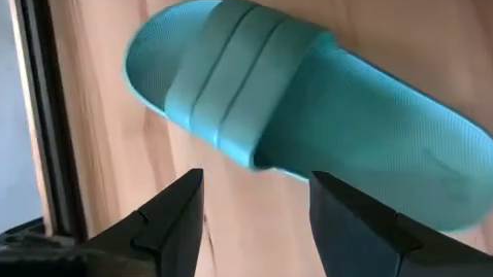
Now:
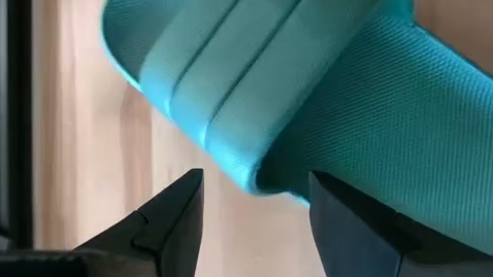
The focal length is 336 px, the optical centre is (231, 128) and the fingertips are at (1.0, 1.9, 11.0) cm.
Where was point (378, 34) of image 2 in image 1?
[316, 57]
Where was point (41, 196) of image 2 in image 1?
[90, 201]
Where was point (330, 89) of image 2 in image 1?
[291, 95]
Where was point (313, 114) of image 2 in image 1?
[282, 113]
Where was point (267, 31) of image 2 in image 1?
[247, 67]
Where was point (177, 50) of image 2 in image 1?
[190, 86]
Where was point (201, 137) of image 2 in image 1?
[214, 139]
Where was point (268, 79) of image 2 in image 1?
[252, 98]
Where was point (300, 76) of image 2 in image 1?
[271, 93]
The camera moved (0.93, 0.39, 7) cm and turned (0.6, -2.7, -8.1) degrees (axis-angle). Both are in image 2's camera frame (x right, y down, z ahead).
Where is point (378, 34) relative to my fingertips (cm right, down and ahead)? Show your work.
Match in image 1: (316, 57)
Lens distortion: small
With the camera's turn undone = (316, 57) rotated by (-0.6, 2.7, 8.1) degrees = (342, 74)
Disparity in y = 74 − 34 = 40 px
Pixels from centre = 74 − 128 = -54 px
Depth = (focal length × move down − pixels from centre × move ahead) ÷ disparity = (336 × 0.39 − (-54) × 7) ÷ 40 = (131.04 − (-378)) ÷ 40 = 509.04 ÷ 40 = 12.7 cm
Right of the camera = (x − centre x) × depth ÷ focal length = (378 − 231) × 12.7 ÷ 336 = 5.6 cm
Down from the camera = (y − centre y) × depth ÷ focal length = (34 − 128) × 12.7 ÷ 336 = -3.6 cm
Offset = (right, down, depth) − fingertips = (5.6, -3.6, 12.7) − (1.0, 1.9, 11.0) = (4.6, -5.5, 1.7) cm
If I closed now, would that point be between the fingertips? no
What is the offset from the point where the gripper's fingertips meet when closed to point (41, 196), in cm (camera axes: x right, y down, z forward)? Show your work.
Match in image 1: (90, 201)
Lens distortion: small
With the camera's turn undone = (90, 201) rotated by (-0.6, 2.7, 8.1) degrees = (99, 184)
Disparity in x = 99 − 41 = 58 px
Pixels from centre = 99 − 231 = -132 px
Depth = (focal length × move right − pixels from centre × move ahead) ÷ disparity = (336 × 0.93 − (-132) × 7) ÷ 58 = (312.48 − (-924)) ÷ 58 = 1236.48 ÷ 58 = 21.3 cm
Right of the camera = (x − centre x) × depth ÷ focal length = (41 − 231) × 21.3 ÷ 336 = -12.0 cm
Down from the camera = (y − centre y) × depth ÷ focal length = (196 − 128) × 21.3 ÷ 336 = 4.3 cm
Offset = (right, down, depth) − fingertips = (-12.0, 4.3, 21.3) − (1.0, 1.9, 11.0) = (-13.0, 2.4, 10.3) cm
If I closed now, would that point be between the fingertips? no
